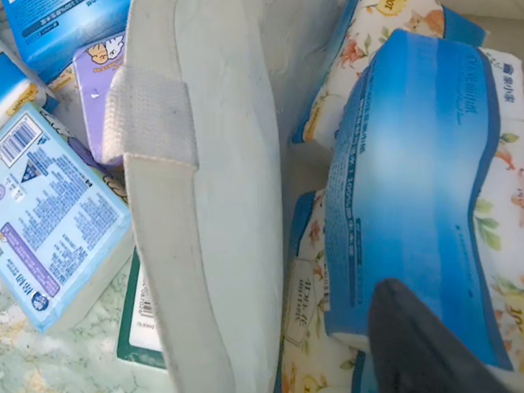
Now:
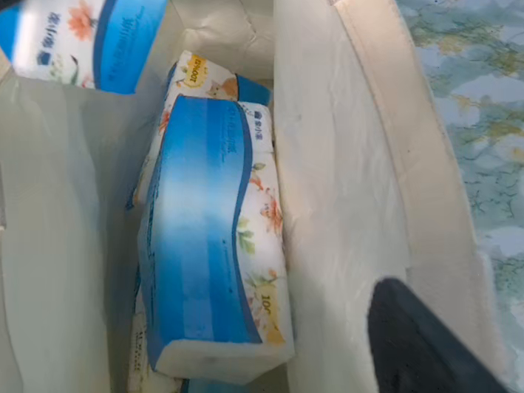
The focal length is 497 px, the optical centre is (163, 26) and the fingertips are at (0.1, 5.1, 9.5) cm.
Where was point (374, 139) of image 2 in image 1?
out of view
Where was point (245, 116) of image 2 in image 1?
[491, 68]
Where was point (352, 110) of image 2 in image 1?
out of view
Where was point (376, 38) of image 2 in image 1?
out of view
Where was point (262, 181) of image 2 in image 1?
[512, 157]
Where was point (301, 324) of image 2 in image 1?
out of view
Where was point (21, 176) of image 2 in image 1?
[209, 105]
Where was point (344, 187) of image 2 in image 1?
out of view
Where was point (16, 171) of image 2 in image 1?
[204, 97]
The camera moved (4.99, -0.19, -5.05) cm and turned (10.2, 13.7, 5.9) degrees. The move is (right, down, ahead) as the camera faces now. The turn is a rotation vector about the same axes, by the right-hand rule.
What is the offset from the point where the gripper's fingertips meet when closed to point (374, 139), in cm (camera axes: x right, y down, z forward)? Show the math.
In image 1: out of view, so can't triangulate
Estimated depth ≈ 23.0 cm
Right of the camera ≈ 9.7 cm
Down from the camera ≈ 4.9 cm
Offset = (right, down, depth) − fingertips = (9.7, 4.9, 23.0) − (0.1, 5.1, 9.5) = (9.6, -0.2, 13.5) cm
Between the fingers? no
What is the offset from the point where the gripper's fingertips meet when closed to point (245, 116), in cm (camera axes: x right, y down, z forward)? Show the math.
In image 1: (491, 68)
Lens distortion: small
Without the rotation = (491, 68) rotated by (-10.2, -13.7, -5.9) degrees = (353, 124)
Parallax in x = 353 − 245 = 108 px
Pixels from centre = 353 − 163 = 190 px
Depth = (focal length × move right − pixels from centre × move ahead) ÷ parallax = (497 × 4.99 − 190 × (-5.05)) ÷ 108 = (2480.03 − (-959.5)) ÷ 108 = 3439.53 ÷ 108 = 31.8 cm
Right of the camera ≈ 5.2 cm
Down from the camera ≈ 5.4 cm
Offset = (right, down, depth) − fingertips = (5.2, 5.4, 31.8) − (0.1, 5.1, 9.5) = (5.1, 0.3, 22.3) cm
Between the fingers? no
